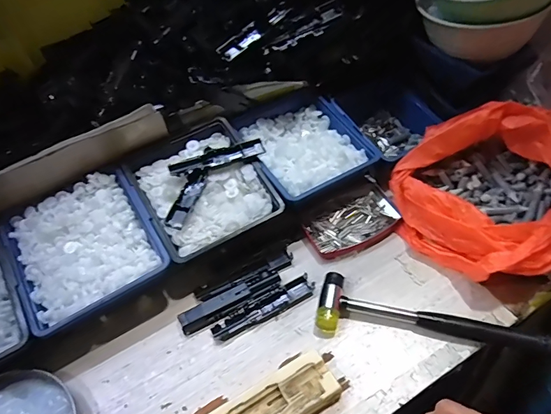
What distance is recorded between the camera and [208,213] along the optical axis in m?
0.470

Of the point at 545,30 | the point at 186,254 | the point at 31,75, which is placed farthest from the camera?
the point at 31,75

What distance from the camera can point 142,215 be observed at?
449 millimetres

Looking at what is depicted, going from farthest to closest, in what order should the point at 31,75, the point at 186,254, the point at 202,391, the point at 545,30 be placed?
the point at 31,75 > the point at 545,30 > the point at 186,254 > the point at 202,391

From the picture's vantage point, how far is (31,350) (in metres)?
0.391

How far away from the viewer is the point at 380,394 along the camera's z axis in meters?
0.373

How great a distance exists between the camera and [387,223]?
1.626ft

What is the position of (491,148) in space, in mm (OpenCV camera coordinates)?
(297, -80, 531)

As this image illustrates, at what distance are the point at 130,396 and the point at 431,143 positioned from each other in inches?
16.98

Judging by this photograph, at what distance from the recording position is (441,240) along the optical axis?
45.6cm

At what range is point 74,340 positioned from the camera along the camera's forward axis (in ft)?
1.366

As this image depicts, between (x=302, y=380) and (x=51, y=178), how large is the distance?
37.7 centimetres

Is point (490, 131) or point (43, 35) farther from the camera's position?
point (43, 35)

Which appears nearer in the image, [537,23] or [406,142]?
[537,23]

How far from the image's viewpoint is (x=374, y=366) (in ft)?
1.288

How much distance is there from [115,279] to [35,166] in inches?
7.14

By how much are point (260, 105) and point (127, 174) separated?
0.214 m

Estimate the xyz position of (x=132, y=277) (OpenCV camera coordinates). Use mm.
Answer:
(-150, 74, 417)

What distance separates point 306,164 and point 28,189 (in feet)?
1.120

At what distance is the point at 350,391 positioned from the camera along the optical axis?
37.8cm

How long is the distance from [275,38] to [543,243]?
15.32 inches

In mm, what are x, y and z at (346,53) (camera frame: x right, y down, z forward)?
(105, -227, 580)

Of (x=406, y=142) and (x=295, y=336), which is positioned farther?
(x=406, y=142)
